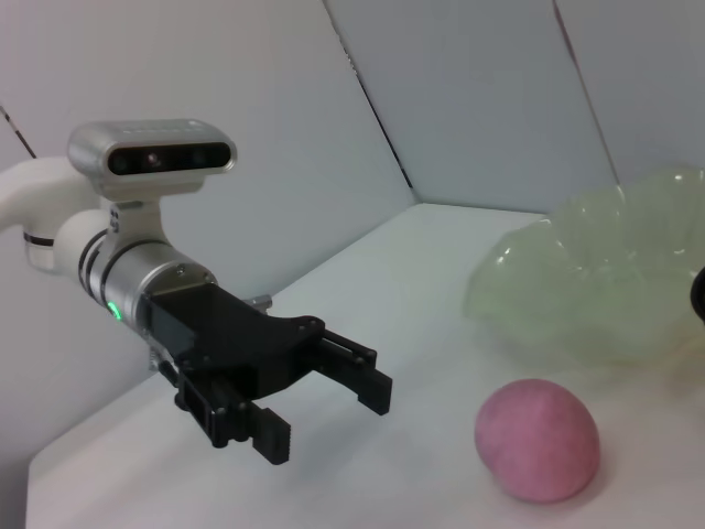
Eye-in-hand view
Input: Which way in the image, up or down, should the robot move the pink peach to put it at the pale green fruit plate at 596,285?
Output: Up
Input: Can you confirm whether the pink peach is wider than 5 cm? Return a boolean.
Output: True
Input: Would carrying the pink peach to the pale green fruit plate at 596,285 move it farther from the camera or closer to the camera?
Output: Farther
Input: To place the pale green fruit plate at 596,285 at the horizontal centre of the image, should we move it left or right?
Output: Left
